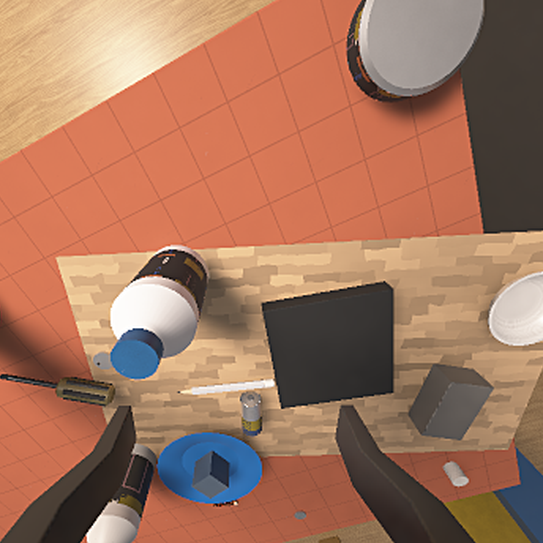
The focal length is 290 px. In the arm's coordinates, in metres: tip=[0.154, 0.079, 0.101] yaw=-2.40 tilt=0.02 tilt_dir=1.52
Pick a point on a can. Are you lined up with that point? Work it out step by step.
Can: pixel (414, 33)
Where the gripper would land: (237, 272)
Gap right in the image: about 0.124 m
Gap up in the image: about 0.192 m
Image right, in the arm's axes = (cos(yaw), sin(yaw)) = (cos(-2.40), sin(-2.40)) = (-0.737, -0.675)
Image up, in the arm's axes = (-sin(yaw), cos(yaw)) = (0.675, -0.737)
Move = gap right * image right + gap up * image up = 0.124 * (-0.737, -0.675) + 0.192 * (0.675, -0.737) = (0.038, -0.225) m
Goal = tip + move = (0.154, 0.079) + (0.038, -0.225) = (0.192, -0.146) m
Length of the move = sqrt(0.038^2 + (-0.225)^2) = 0.228 m
Lined up (within 0.02 m)? 0.228 >= 0.02, so no
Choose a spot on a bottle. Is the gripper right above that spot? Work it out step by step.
Bottle: pixel (158, 311)
Where the gripper would land: (237, 272)
Gap right in the image: about -0.052 m
Gap up in the image: about 0.017 m, after correcting for the viewing angle (in raw pixels, the point is below the landing spot)
Image right, in the arm's axes = (cos(yaw), sin(yaw)) = (cos(-2.40), sin(-2.40)) = (-0.737, -0.675)
Image up, in the arm's axes = (-sin(yaw), cos(yaw)) = (0.675, -0.737)
Move = gap right * image right + gap up * image up = -0.052 * (-0.737, -0.675) + 0.017 * (0.675, -0.737) = (0.050, 0.023) m
Goal = tip + move = (0.154, 0.079) + (0.050, 0.023) = (0.204, 0.102) m
Length of the move = sqrt(0.050^2 + 0.023^2) = 0.055 m
Lined up (within 0.02 m)? 0.055 >= 0.02, so no
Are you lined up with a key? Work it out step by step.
Key: pixel (103, 360)
Where the gripper would land: (237, 272)
Gap right in the image: about -0.162 m
Gap up in the image: about -0.113 m
Image right, in the arm's axes = (cos(yaw), sin(yaw)) = (cos(-2.40), sin(-2.40)) = (-0.737, -0.675)
Image up, in the arm's axes = (-sin(yaw), cos(yaw)) = (0.675, -0.737)
Move = gap right * image right + gap up * image up = -0.162 * (-0.737, -0.675) + (-0.113) * (0.675, -0.737) = (0.043, 0.193) m
Goal = tip + move = (0.154, 0.079) + (0.043, 0.193) = (0.197, 0.272) m
Length of the move = sqrt(0.043^2 + 0.193^2) = 0.198 m
Lined up (within 0.02 m)? 0.198 >= 0.02, so no
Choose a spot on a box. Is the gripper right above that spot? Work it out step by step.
Box: pixel (332, 344)
Where the gripper would land: (237, 272)
Gap right in the image: about 0.103 m
Gap up in the image: about -0.077 m
Image right, in the arm's axes = (cos(yaw), sin(yaw)) = (cos(-2.40), sin(-2.40)) = (-0.737, -0.675)
Image up, in the arm's axes = (-sin(yaw), cos(yaw)) = (0.675, -0.737)
Move = gap right * image right + gap up * image up = 0.103 * (-0.737, -0.675) + (-0.077) * (0.675, -0.737) = (-0.128, -0.013) m
Goal = tip + move = (0.154, 0.079) + (-0.128, -0.013) = (0.026, 0.066) m
Length of the move = sqrt((-0.128)^2 + (-0.013)^2) = 0.129 m
Lined up (within 0.02 m)? 0.129 >= 0.02, so no
